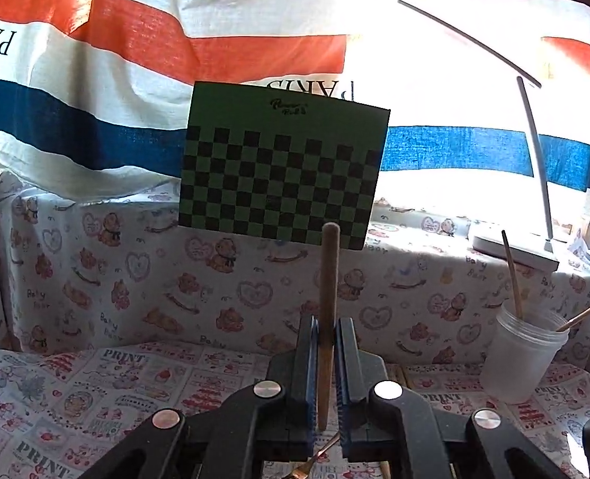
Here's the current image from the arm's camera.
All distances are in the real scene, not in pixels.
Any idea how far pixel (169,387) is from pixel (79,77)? They're about 34.9 centimetres apart.
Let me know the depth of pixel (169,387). Roughly 27.2 centimetres from the viewpoint.
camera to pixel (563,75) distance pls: 27.2 centimetres, roughly.
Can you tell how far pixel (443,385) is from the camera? Estimated at 32.4 centimetres.
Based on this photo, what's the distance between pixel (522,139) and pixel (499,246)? Estimated: 16.4 centimetres.
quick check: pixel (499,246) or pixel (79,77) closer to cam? Should be pixel (79,77).
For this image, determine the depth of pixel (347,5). I'd say 31.4 centimetres.
